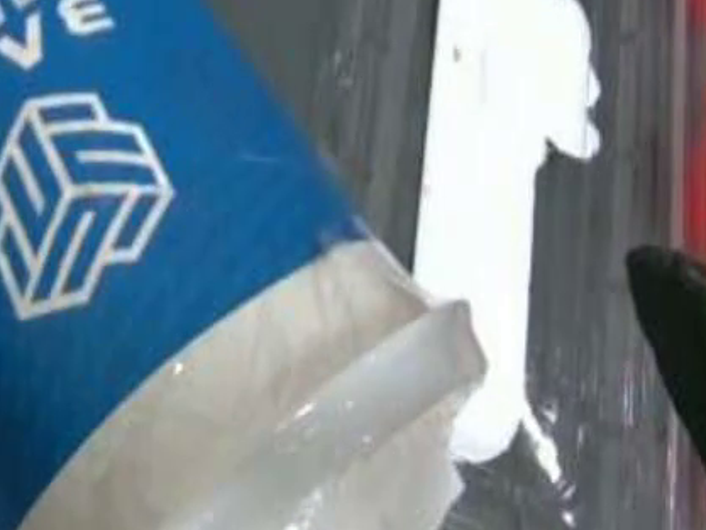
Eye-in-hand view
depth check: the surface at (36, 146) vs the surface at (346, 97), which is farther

The surface at (346, 97)

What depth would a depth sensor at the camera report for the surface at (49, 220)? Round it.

12 centimetres

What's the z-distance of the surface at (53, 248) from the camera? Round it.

12 centimetres

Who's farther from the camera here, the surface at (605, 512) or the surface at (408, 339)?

The surface at (605, 512)

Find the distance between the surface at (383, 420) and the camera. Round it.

11 centimetres

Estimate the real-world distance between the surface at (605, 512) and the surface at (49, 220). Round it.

16 centimetres

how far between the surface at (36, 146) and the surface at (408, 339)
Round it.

6 centimetres

